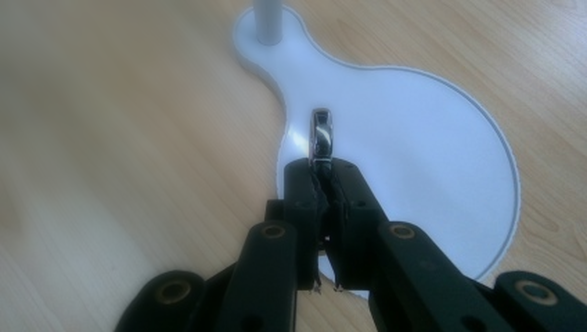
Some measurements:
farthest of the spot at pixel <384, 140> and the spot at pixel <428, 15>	spot at pixel <428, 15>
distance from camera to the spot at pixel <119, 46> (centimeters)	24.7
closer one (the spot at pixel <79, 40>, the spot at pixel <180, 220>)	spot at pixel <180, 220>
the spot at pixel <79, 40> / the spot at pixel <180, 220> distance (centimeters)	17.7
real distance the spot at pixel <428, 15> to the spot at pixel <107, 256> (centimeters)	31.6
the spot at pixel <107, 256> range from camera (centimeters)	20.7
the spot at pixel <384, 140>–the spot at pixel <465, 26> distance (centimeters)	13.5
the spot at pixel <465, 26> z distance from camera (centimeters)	25.5
